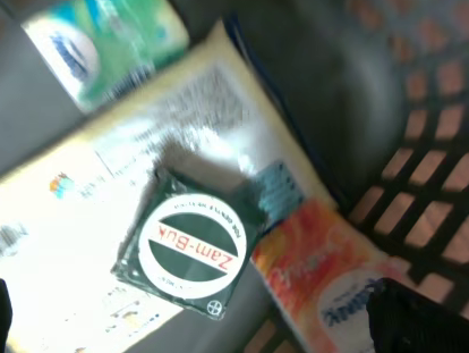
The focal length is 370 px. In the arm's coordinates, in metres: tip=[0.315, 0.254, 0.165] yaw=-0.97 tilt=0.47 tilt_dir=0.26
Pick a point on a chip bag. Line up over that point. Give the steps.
Chip bag: at (321, 265)
Where the gripper would land: (153, 234)
Offset right in the picture ≈ 0.082 m
Offset up in the picture ≈ -0.014 m
Picture right, in the arm's axes = (cos(yaw), sin(yaw)) = (cos(-0.97), sin(-0.97)) = (0.565, -0.825)
Picture up, in the arm's axes = (-sin(yaw), cos(yaw)) = (0.825, 0.565)
Move = offset right · picture right + offset up · picture up = 0.082 · (0.565, -0.825) + (-0.014) · (0.825, 0.565) = (0.035, -0.076) m
Target = tip + move = (0.315, 0.254) + (0.035, -0.076) = (0.350, 0.178) m
Distance to move = √(0.035² + (-0.076)²) = 0.084 m
Already lined up (within 0.02 m)? 0.084 ≥ 0.02, so no
